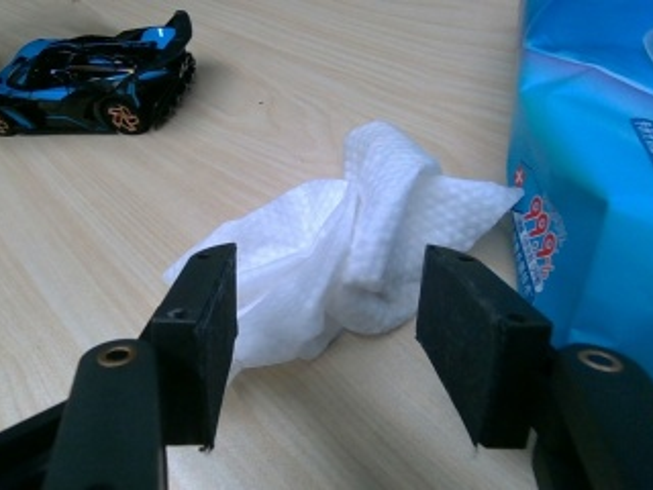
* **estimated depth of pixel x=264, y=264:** 13.0 cm
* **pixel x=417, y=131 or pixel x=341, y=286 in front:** Pixel x=341, y=286
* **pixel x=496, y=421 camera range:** 7.4 cm
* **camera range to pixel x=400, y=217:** 11.5 cm
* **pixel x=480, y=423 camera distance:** 7.5 cm
